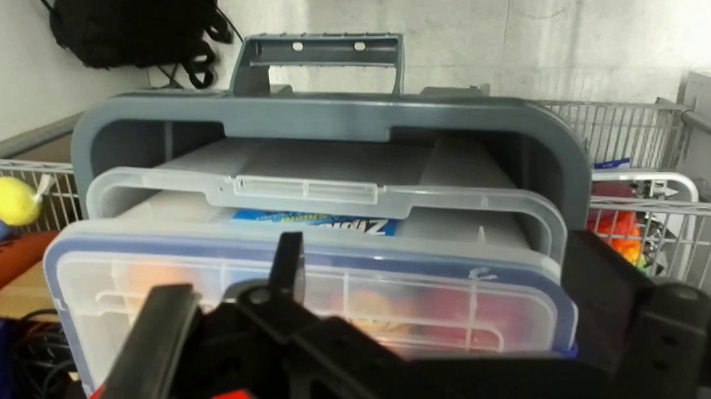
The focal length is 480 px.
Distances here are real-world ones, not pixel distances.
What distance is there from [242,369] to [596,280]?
3.92 inches

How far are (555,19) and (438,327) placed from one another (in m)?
1.082

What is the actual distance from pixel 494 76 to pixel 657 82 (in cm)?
38.5

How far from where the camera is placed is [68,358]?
1.879ft

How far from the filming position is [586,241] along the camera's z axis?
0.478ft

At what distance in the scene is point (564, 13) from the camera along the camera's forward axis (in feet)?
3.804

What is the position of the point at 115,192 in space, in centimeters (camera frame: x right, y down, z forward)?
(-20.5, -0.6, 40.6)

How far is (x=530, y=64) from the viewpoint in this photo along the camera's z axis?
1.220m

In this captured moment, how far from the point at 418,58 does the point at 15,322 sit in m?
1.036

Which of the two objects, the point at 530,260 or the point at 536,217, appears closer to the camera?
the point at 530,260

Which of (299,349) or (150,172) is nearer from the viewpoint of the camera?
(299,349)

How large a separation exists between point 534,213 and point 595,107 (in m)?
1.017

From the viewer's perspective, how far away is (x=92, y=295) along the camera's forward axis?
36.3 cm

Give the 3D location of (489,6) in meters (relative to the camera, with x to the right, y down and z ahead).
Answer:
(0.330, -0.476, 1.182)

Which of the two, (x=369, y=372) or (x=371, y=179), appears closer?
(x=369, y=372)

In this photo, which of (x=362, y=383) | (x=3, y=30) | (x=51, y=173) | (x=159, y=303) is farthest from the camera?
(x=3, y=30)

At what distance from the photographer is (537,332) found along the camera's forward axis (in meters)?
0.315

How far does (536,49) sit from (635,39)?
0.222 m

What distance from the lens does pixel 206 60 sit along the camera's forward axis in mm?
1322

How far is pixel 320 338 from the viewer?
9.3cm

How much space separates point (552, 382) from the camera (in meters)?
0.086

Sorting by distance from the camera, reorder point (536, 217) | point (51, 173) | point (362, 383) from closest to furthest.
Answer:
1. point (362, 383)
2. point (536, 217)
3. point (51, 173)

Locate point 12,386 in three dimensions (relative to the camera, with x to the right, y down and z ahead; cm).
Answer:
(-42.5, 23.3, 58.8)
